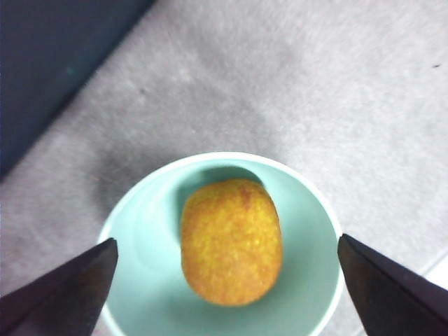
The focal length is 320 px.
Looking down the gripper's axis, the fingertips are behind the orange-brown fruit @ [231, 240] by 3.2 cm.
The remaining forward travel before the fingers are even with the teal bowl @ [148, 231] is 5.7 cm.
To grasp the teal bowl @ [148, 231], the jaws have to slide left.
